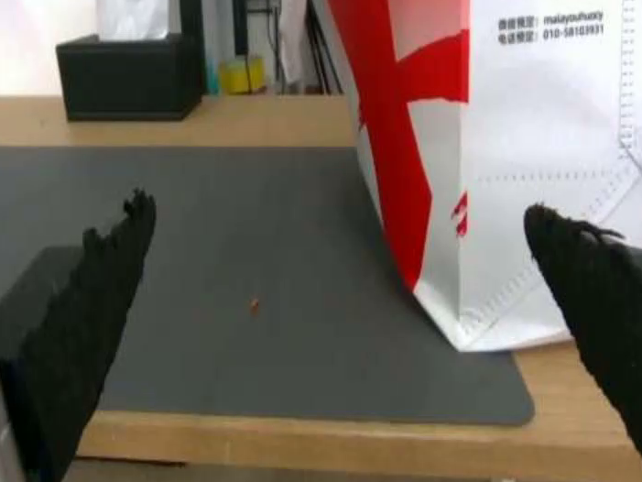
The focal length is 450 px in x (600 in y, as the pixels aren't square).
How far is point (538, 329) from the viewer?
0.301 meters

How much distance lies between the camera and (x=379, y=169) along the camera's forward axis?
33.2 cm

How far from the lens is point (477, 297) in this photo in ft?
0.962

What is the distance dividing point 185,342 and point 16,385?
0.879 ft

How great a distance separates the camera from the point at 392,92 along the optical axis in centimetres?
29.7

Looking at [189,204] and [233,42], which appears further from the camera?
[233,42]

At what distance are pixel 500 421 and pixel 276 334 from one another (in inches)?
6.17

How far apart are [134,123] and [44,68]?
0.299 metres

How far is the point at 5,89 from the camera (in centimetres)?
88.1

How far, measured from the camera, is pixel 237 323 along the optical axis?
34.5 cm

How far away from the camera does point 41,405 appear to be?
75mm

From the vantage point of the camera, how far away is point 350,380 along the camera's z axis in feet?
0.987

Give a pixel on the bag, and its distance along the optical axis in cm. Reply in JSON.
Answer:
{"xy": [540, 112], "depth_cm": 26.1}

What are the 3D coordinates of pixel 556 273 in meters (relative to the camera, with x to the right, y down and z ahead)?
(0.058, 0.006, 0.113)

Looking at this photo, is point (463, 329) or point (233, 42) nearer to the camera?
point (463, 329)

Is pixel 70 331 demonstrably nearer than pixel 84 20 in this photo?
Yes

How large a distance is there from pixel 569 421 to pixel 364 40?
224 mm

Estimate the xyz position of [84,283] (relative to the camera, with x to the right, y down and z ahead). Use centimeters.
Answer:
(-4.8, 0.6, 8.9)
